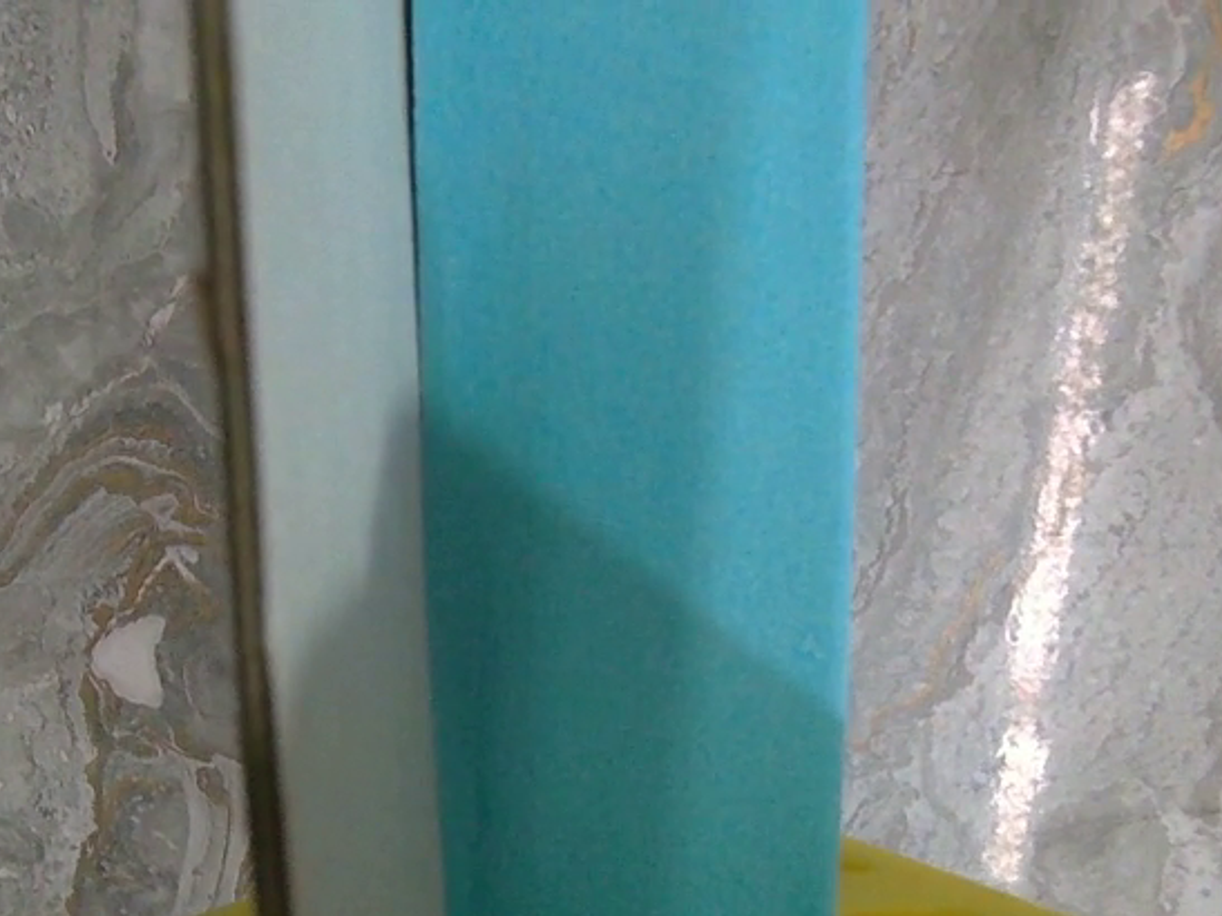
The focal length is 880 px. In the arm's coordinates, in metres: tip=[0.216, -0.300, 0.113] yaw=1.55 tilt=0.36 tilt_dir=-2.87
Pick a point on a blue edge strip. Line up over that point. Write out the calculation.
Blue edge strip: at (640, 173)
Spot straight below the gripper: (681, 657)
Error right in the picture ≈ 0.005 m, after correcting for the viewing angle (in raw pixels, the point is left of the landing spot)
Error up in the picture ≈ 0.061 m
Picture right, in the arm's axes = (cos(yaw), sin(yaw)) = (cos(1.55), sin(1.55)) = (0.021, 1.000)
Picture up, in the arm's axes = (-sin(yaw), cos(yaw)) = (-1.000, 0.021)
Move = error right * picture right + error up * picture up = 0.005 * (0.021, 1.000) + 0.061 * (-1.000, 0.021) = (-0.061, 0.006) m
New position = tip + move = (0.216, -0.300) + (-0.061, 0.006) = (0.155, -0.294) m
Distance to move = sqrt((-0.061)^2 + 0.006^2) = 0.061 m
Already lined up (within 0.02 m)? 0.061 >= 0.02, so no
